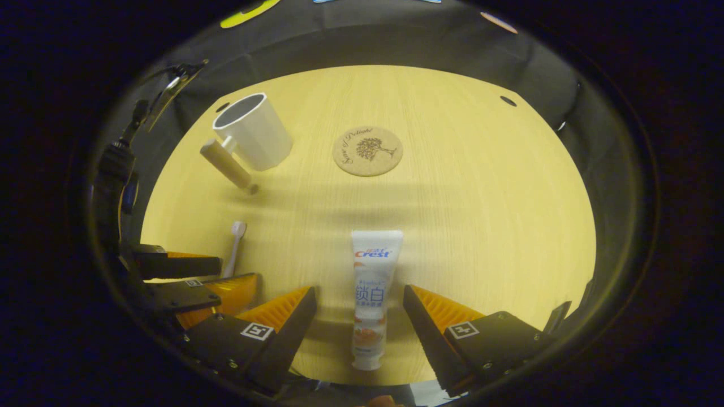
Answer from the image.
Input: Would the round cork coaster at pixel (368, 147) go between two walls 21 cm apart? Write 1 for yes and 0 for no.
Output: 1
